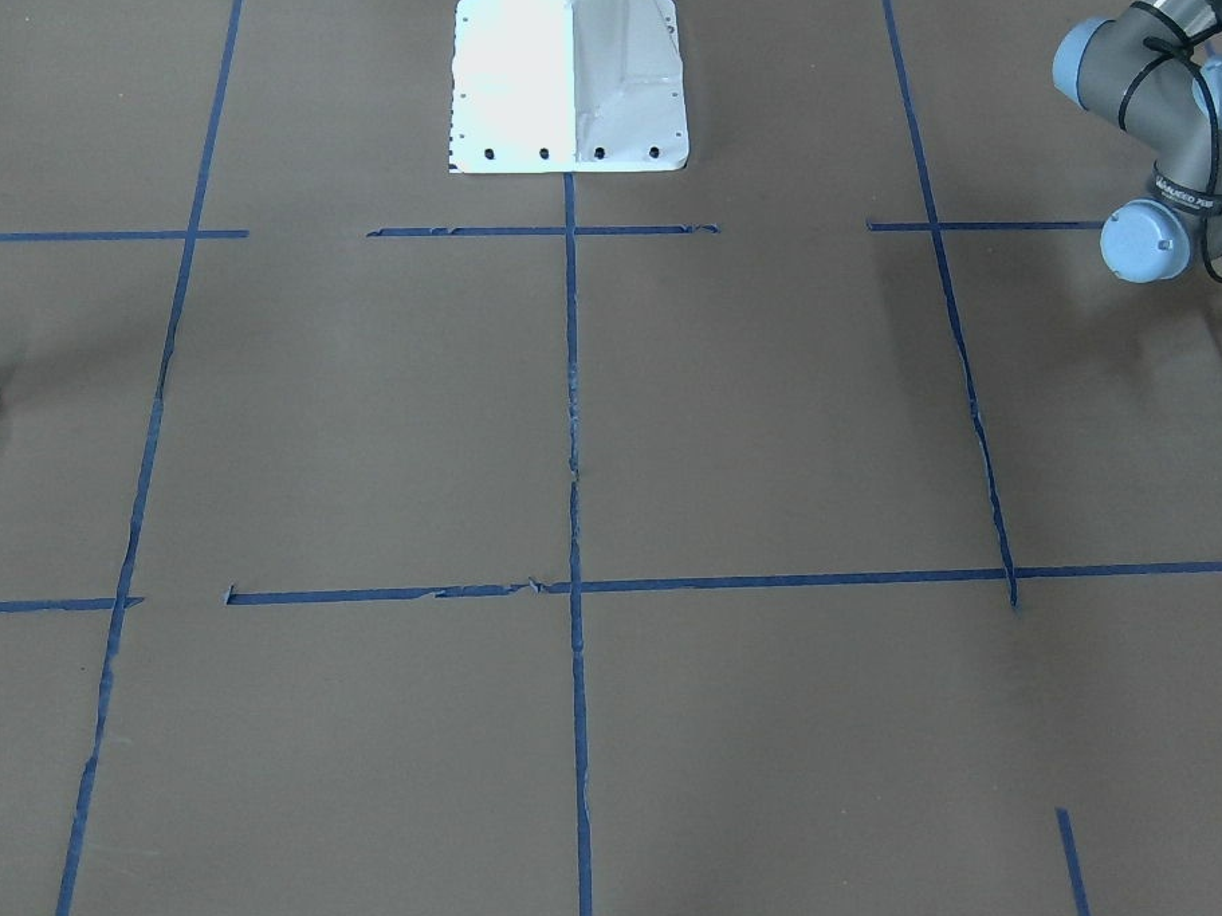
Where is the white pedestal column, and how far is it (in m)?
(549, 81), 0.995 m
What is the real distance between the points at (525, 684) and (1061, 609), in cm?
49.0
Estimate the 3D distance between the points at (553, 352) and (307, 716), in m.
0.409
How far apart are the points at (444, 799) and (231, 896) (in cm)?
17.4
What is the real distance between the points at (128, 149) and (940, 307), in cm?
89.8
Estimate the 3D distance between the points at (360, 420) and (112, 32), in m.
0.611
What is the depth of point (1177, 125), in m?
0.805
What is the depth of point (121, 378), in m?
0.907
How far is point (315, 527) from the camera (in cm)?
84.9
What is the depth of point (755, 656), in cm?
81.7
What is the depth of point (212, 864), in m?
0.730
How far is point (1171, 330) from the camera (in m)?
0.976
